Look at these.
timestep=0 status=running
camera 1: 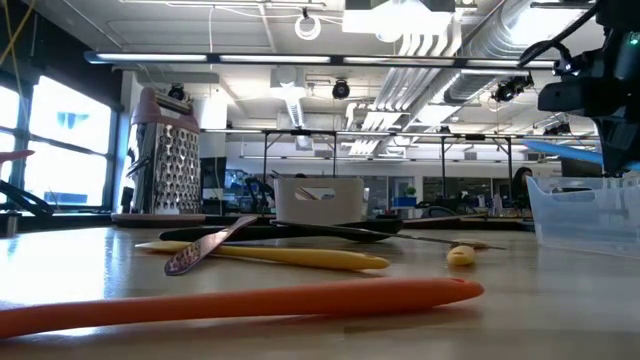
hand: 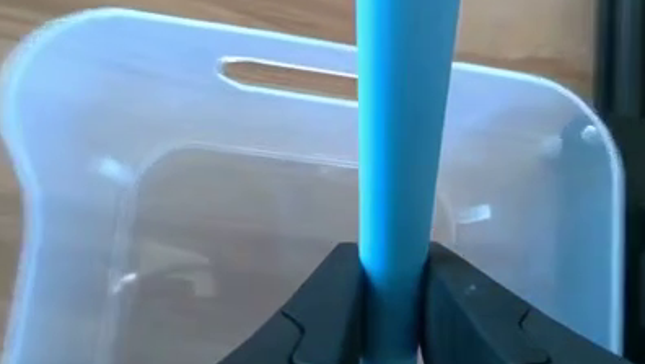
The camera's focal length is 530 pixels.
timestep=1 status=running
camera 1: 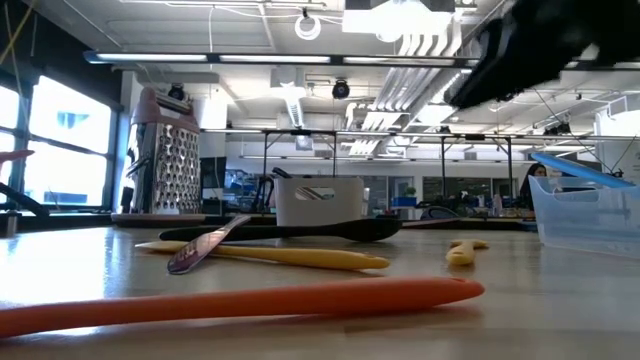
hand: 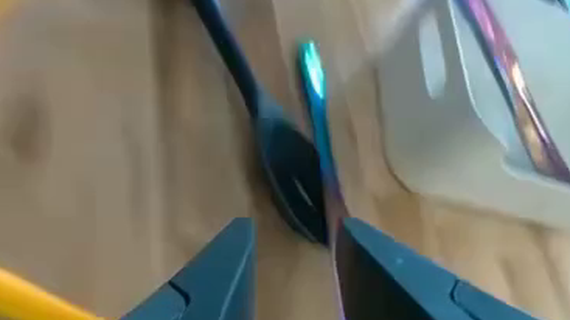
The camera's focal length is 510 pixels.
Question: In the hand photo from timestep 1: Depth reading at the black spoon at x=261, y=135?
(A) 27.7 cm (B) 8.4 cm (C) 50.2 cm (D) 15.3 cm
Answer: A

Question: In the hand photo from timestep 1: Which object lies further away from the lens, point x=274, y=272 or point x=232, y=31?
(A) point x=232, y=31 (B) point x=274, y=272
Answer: A

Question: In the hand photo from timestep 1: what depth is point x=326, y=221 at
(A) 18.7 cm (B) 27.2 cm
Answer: B

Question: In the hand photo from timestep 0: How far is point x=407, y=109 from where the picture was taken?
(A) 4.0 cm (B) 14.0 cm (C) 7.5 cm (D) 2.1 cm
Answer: C

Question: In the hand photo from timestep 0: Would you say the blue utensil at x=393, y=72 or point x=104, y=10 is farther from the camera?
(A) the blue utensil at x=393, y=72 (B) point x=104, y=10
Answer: B

